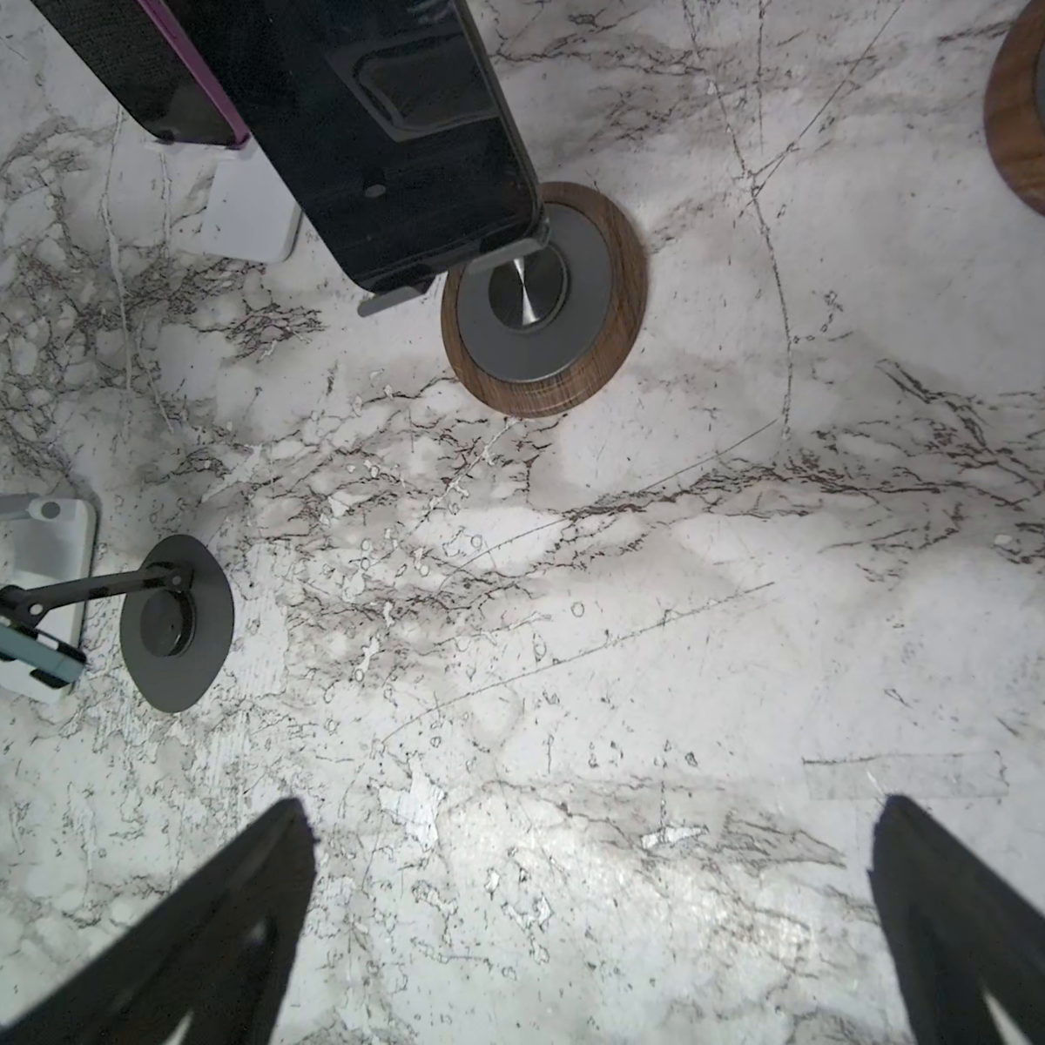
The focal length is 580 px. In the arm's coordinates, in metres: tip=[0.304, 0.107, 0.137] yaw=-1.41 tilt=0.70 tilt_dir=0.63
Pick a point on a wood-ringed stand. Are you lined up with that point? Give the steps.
Wood-ringed stand: at (544, 299)
Going straight down, the gripper lands at: (704, 701)
Gap right in the picture ≈ -0.057 m
Gap up in the picture ≈ 0.145 m
Picture right, in the arm's axes = (cos(yaw), sin(yaw)) = (cos(-1.41), sin(-1.41)) = (0.160, -0.987)
Picture up, in the arm's axes = (-sin(yaw), cos(yaw)) = (0.987, 0.160)
Move = gap right * picture right + gap up * picture up = -0.057 * (0.160, -0.987) + 0.145 * (0.987, 0.160) = (0.134, 0.079) m
Goal = tip + move = (0.304, 0.107) + (0.134, 0.079) = (0.438, 0.186) m
Length of the move = sqrt(0.134^2 + 0.079^2) = 0.156 m
Lined up (within 0.02 m)? 0.156 >= 0.02, so no
